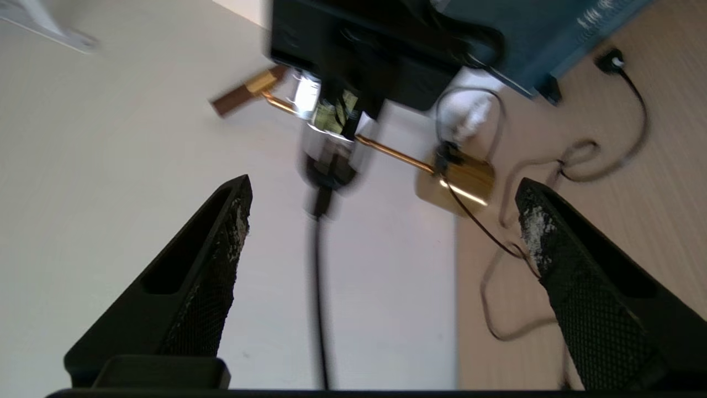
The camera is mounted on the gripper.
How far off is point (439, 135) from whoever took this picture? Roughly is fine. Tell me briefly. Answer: It's about 86cm away.
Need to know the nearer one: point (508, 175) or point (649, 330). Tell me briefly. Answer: That would be point (649, 330).
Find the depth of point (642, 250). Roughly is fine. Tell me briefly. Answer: 39cm or so.
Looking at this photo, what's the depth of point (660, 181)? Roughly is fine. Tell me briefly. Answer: It's roughly 40cm from the lens.
